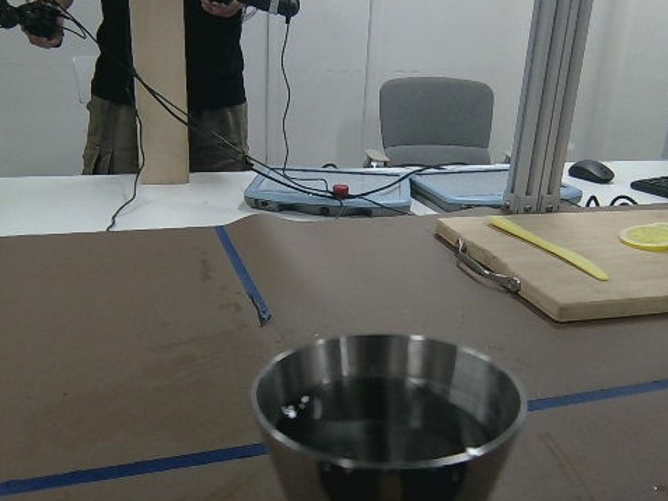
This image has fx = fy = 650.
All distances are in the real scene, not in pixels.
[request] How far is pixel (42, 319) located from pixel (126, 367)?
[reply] 10.6 cm
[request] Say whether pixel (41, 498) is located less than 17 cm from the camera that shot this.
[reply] No
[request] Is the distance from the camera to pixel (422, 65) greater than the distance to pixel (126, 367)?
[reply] Yes
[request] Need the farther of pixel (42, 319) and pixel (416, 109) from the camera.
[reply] Pixel (416, 109)
